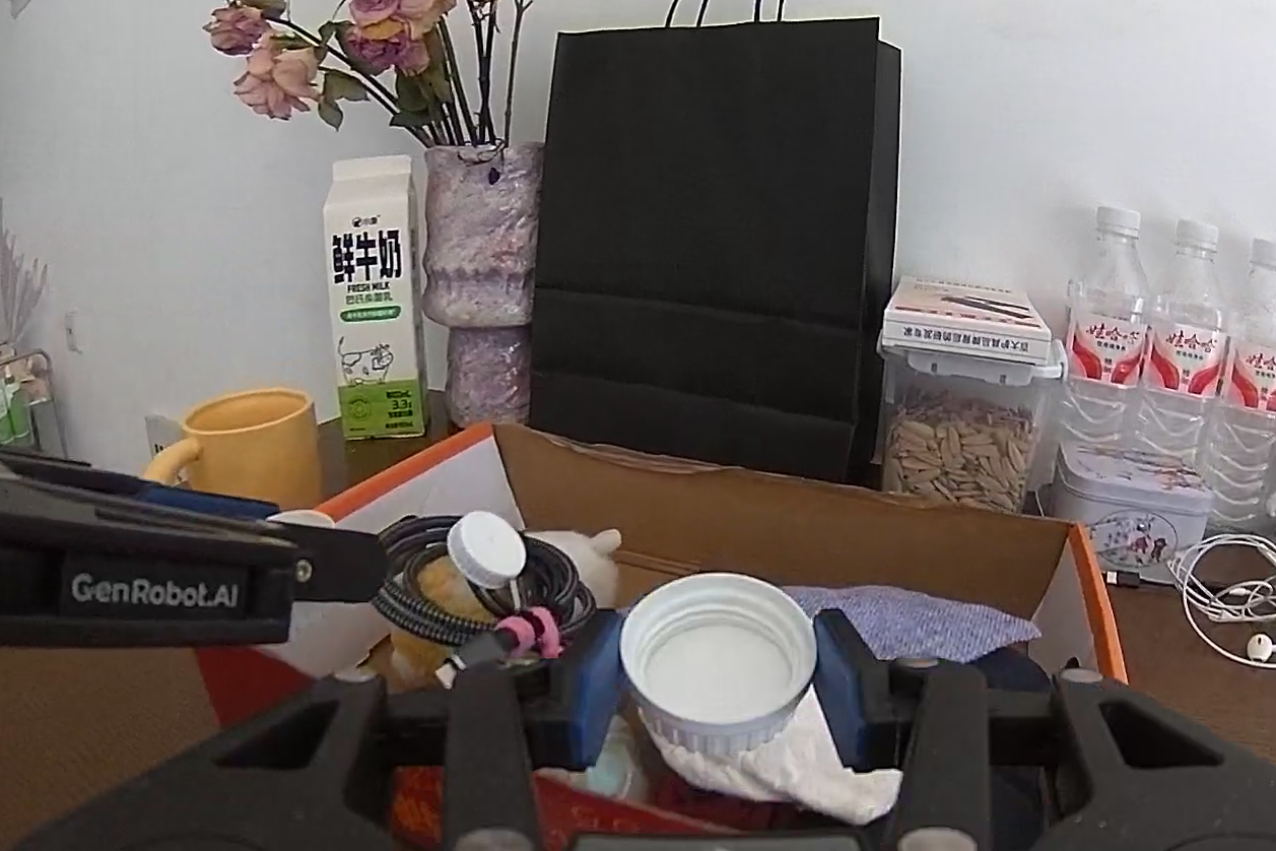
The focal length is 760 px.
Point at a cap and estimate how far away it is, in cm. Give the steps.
Pixel: (489, 551)
Edge pixels: (458, 522), (514, 577)
Apparent span = sqrt((514 - 458)^2 + (577 - 522)^2) = 78 px
Actual span: about 2.8 cm
Depth = focal length * actual span / apparent span = 760 * 2.8 / 78 = 27.3 cm
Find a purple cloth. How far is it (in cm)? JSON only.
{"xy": [895, 620], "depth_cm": 26.9}
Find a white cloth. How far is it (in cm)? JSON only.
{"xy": [799, 767], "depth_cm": 20.0}
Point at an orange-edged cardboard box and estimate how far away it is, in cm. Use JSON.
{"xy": [680, 520], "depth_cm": 40.2}
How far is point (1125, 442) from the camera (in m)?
0.482
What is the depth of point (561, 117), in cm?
51.1
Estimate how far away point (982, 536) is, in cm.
35.0
